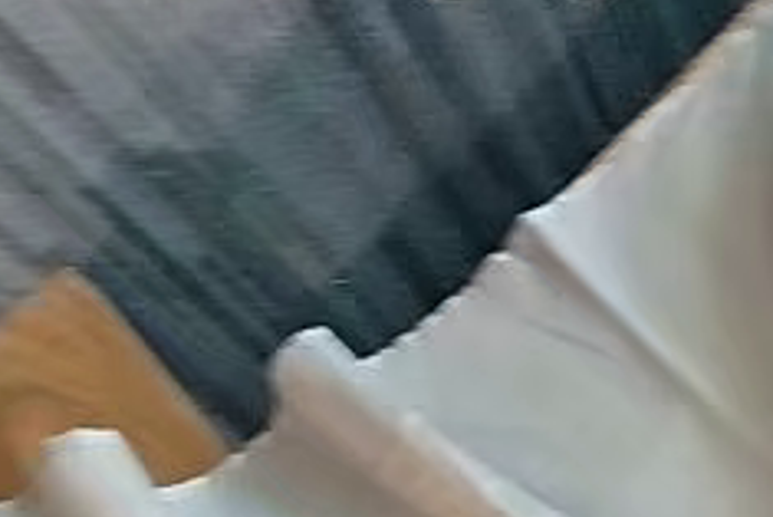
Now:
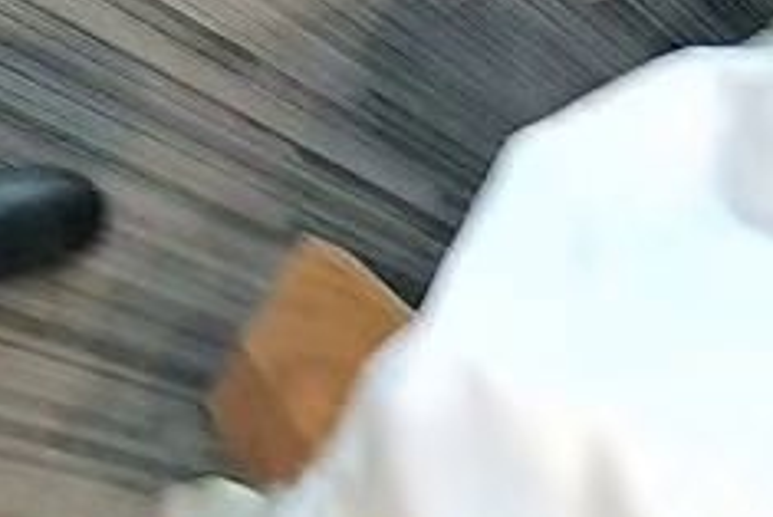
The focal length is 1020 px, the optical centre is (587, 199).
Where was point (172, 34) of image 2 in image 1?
out of view
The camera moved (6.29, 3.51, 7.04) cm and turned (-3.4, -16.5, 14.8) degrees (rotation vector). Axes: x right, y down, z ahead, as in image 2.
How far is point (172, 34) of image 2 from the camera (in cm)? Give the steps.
Same point in image 1: out of view, so can't triangulate
Estimated depth ~ 58.8 cm
